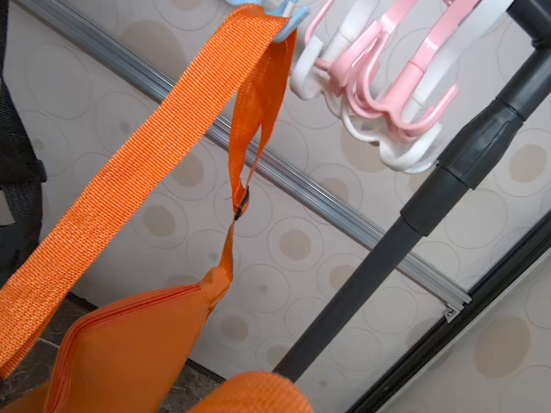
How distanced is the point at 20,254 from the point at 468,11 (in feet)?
1.080

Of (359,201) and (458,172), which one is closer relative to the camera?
(458,172)

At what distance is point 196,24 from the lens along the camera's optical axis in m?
0.590

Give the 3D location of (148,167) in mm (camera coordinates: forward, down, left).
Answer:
(213, -18, 67)

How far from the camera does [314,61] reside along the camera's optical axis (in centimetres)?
23.2

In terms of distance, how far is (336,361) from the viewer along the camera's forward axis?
77.0cm

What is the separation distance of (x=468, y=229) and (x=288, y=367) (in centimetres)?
46.6

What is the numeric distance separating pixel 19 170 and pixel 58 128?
47.3 centimetres

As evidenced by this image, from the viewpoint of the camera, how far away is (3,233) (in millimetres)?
297

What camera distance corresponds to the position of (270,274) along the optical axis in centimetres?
72.2

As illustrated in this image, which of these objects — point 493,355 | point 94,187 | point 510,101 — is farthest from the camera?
point 493,355

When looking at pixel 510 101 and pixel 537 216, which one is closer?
pixel 510 101

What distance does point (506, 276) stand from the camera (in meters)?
0.628

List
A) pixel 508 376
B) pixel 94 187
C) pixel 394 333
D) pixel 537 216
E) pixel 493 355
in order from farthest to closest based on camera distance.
pixel 394 333, pixel 537 216, pixel 493 355, pixel 508 376, pixel 94 187

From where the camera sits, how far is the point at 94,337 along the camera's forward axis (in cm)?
37.2

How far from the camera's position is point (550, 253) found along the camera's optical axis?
593 millimetres

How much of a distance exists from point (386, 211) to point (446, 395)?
321mm

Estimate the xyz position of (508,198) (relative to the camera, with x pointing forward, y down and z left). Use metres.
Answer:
(0.613, -0.011, -0.394)

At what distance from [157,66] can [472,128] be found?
1.662 ft

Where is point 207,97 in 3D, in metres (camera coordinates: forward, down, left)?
(0.215, -0.053, 0.035)

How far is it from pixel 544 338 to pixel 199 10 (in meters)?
0.670

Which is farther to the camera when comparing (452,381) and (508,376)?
(452,381)

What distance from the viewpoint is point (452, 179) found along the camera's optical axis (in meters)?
0.245
